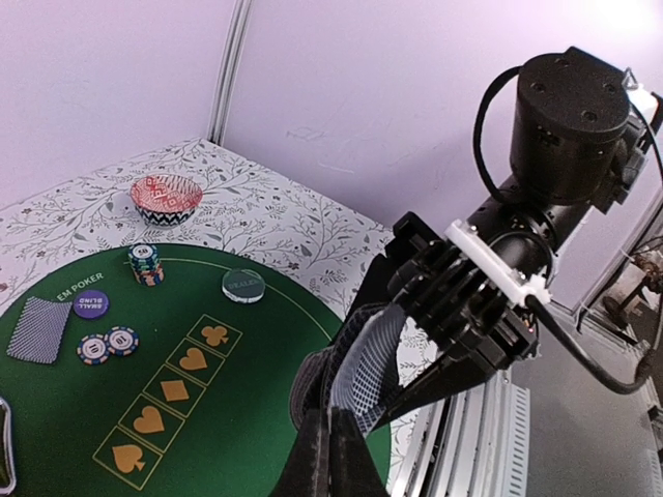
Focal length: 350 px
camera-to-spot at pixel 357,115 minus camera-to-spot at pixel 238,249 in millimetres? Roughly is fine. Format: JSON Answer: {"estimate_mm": 192}
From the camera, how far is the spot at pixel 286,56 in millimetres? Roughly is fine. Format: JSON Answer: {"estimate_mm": 736}
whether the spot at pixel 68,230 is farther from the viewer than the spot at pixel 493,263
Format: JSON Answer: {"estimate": true}
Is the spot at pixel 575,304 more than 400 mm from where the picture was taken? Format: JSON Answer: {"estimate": true}
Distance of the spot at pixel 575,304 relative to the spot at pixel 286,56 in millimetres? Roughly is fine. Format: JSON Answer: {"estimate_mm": 895}
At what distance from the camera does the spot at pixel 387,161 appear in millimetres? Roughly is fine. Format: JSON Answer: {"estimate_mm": 753}
